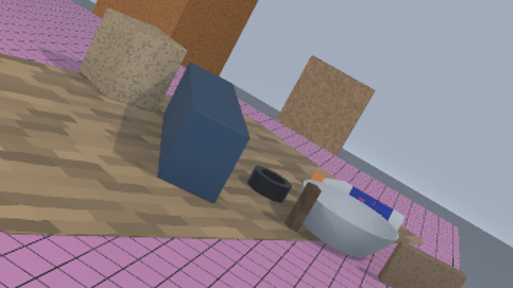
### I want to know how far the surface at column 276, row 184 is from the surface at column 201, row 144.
~15 centimeters

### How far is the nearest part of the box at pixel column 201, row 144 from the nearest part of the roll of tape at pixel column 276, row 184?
~5 centimeters

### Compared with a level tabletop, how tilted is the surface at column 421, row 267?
~90 degrees

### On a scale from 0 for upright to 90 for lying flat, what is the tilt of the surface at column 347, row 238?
~29 degrees

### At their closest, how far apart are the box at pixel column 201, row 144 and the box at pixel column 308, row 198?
~8 centimeters

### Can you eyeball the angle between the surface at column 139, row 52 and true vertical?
~0 degrees

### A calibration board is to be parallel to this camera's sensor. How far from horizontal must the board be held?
~78 degrees

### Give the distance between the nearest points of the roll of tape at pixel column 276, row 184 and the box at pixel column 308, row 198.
~6 centimeters

